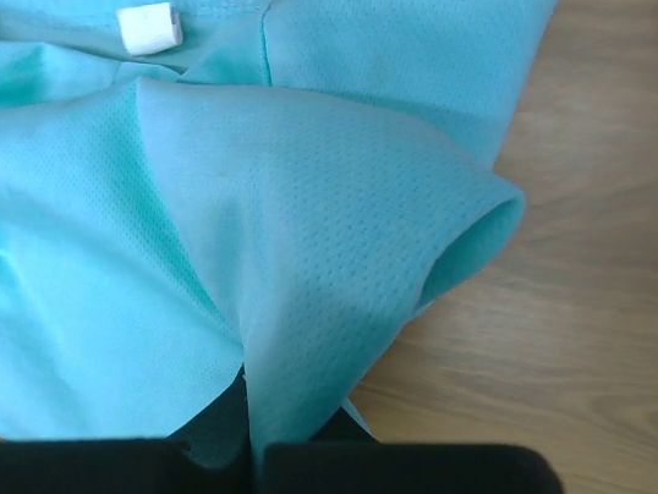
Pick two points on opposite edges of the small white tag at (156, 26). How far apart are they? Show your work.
Physical span ~ 2.2 cm
Endpoints: (121, 34), (178, 22)
Span in pixels = sqrt((178 - 121)**2 + (34 - 22)**2) = 58 px
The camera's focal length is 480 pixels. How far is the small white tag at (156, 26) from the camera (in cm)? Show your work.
Distance from the camera = focal length * physical span / span in pixels = 480 * 2.2 / 58 = 18.2 cm
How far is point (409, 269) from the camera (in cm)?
8.6
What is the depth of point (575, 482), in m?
0.212
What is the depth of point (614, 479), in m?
0.207
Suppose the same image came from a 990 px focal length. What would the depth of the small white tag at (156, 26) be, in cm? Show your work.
Distance from the camera = focal length * physical span / span in pixels = 990 * 2.2 / 58 = 37.6 cm
